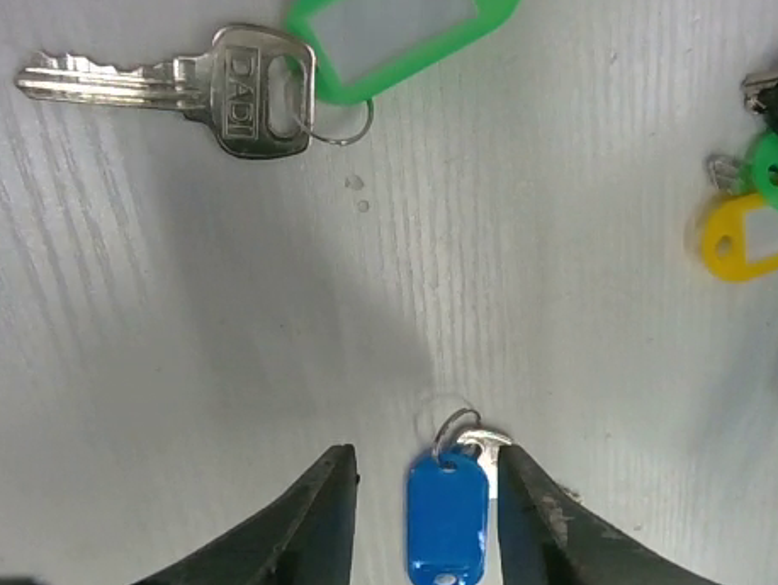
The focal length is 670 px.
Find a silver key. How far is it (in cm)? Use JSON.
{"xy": [216, 87], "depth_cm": 12.6}
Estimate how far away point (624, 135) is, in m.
0.157
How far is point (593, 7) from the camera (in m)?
0.143
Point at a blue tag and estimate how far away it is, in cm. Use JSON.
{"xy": [447, 490], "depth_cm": 17.6}
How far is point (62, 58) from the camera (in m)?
0.118
